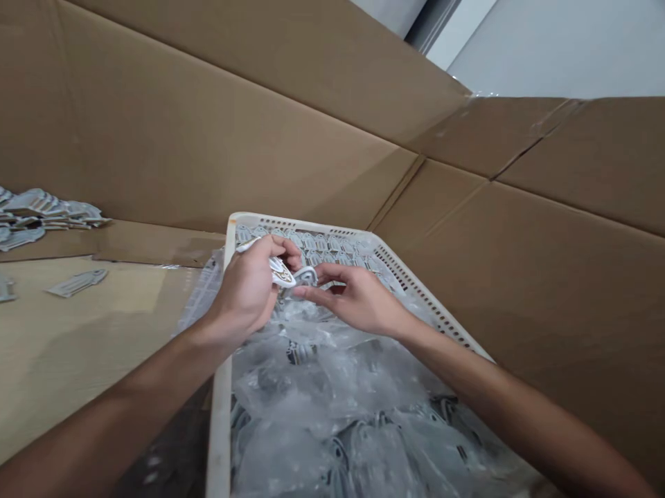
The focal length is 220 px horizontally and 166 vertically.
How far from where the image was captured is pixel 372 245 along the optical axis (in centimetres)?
66.2

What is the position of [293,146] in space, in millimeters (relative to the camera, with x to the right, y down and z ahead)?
(-108, -373, 599)

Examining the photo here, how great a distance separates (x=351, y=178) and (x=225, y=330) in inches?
23.76

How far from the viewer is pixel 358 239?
657mm

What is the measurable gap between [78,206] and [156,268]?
0.236m

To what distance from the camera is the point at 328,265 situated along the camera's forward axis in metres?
0.263

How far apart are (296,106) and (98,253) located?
64.8 centimetres

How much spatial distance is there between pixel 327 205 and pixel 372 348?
499mm

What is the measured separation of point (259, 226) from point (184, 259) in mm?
192

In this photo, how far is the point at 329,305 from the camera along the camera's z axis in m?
0.239

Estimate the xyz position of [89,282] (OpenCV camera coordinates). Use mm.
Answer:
(-409, 74, 343)

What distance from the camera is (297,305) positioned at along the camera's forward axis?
1.212 feet

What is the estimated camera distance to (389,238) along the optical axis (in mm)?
722

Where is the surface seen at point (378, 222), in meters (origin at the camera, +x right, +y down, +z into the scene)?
(0.143, -0.110, 0.711)

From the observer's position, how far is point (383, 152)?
61.6 centimetres

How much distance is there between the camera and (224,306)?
6.57 inches

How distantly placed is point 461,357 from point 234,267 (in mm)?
241

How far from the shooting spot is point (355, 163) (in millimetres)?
618
